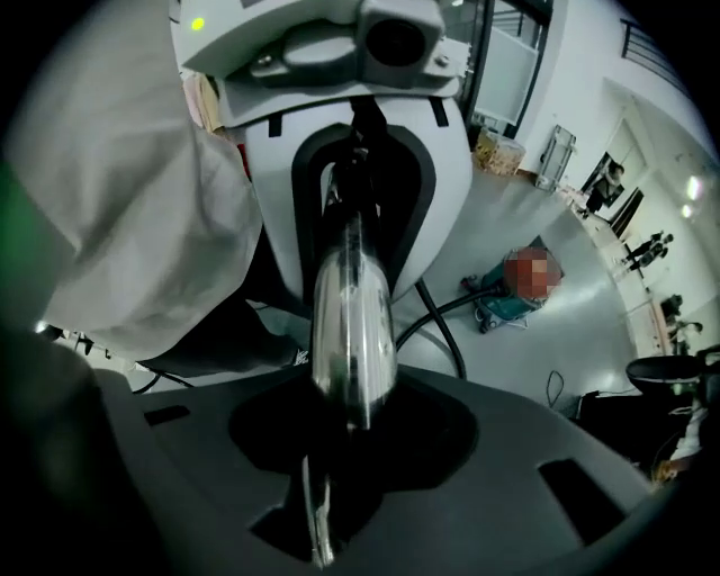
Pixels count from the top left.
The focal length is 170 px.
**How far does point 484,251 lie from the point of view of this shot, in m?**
1.15 m

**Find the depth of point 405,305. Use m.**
0.97 m

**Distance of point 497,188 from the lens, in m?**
1.61 m

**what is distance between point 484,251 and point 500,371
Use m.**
0.88 m

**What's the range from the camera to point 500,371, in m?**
0.74 m

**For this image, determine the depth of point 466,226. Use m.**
1.28 m

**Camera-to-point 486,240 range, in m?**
1.20 m

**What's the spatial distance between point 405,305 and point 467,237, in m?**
0.82 m

